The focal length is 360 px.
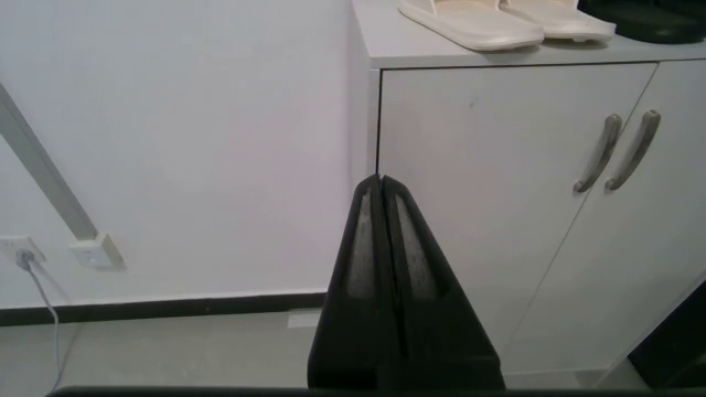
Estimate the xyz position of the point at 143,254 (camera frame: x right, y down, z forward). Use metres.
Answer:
(-0.399, 0.105, 0.691)

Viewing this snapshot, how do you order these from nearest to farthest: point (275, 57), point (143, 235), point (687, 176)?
point (687, 176)
point (275, 57)
point (143, 235)

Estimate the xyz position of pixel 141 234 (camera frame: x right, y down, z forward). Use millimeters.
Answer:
(-385, 64, 659)

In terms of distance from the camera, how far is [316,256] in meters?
0.737

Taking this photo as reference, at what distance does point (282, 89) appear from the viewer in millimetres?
528

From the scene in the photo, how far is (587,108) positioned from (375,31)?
20.3 centimetres

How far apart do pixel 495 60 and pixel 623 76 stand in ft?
0.410

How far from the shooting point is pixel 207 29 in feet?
1.552

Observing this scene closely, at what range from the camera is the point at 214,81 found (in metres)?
0.512

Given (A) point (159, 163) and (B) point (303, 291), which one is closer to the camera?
(A) point (159, 163)

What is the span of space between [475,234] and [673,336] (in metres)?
0.550

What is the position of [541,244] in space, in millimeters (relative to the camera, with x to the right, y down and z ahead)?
(228, 53, 428)

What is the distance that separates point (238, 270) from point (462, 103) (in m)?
0.595

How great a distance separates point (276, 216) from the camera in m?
0.661

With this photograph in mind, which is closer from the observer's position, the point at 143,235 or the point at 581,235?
the point at 581,235

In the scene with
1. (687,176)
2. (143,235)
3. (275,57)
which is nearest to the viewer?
(687,176)

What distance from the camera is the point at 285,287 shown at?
0.792m

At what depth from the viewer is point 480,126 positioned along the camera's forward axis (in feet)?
1.034

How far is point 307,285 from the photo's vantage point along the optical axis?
2.613 feet

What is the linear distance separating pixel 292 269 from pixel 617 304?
566mm

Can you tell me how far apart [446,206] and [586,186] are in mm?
145

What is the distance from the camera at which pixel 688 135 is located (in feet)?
1.161
